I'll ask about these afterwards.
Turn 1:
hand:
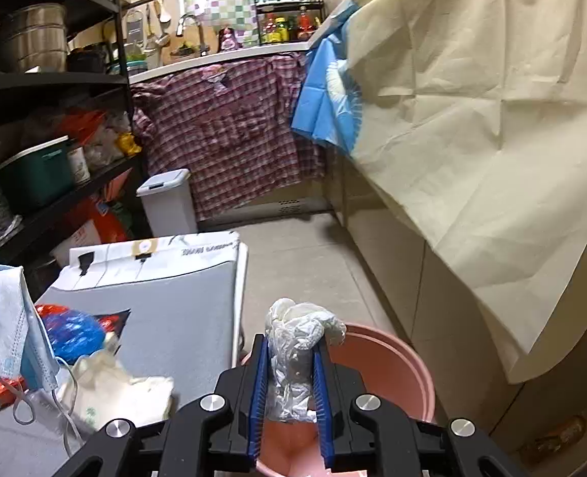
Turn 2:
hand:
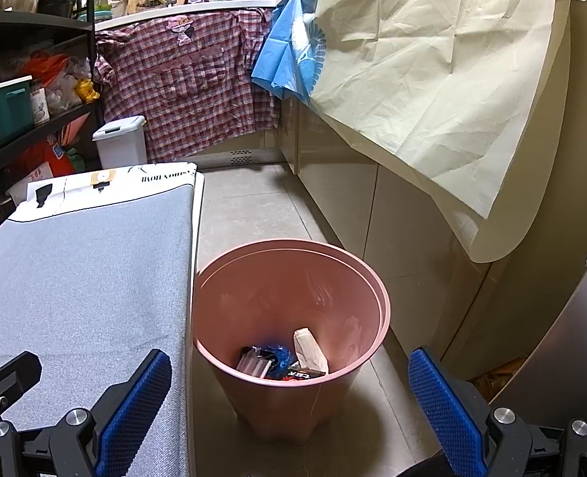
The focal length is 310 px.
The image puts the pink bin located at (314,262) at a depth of 46.9 centimeters.
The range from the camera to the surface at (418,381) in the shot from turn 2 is 9.7 centimeters.
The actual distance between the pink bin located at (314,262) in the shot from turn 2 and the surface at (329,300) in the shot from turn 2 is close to 6.6 centimeters.
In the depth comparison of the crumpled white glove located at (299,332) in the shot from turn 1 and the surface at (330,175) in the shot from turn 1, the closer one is the crumpled white glove located at (299,332) in the shot from turn 1.
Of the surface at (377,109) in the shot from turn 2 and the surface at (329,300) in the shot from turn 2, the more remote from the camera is the surface at (329,300) in the shot from turn 2.
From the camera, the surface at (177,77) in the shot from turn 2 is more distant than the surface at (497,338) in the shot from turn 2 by 79.1 centimeters.
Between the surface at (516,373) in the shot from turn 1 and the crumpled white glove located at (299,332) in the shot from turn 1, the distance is 16.2 centimeters.
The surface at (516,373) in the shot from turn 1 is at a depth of 15.3 centimeters.
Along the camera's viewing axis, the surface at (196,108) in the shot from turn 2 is 125.6 centimeters out.
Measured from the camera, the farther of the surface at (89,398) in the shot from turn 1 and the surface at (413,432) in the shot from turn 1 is the surface at (89,398) in the shot from turn 1.
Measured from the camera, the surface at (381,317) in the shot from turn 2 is 35.4 centimeters away.
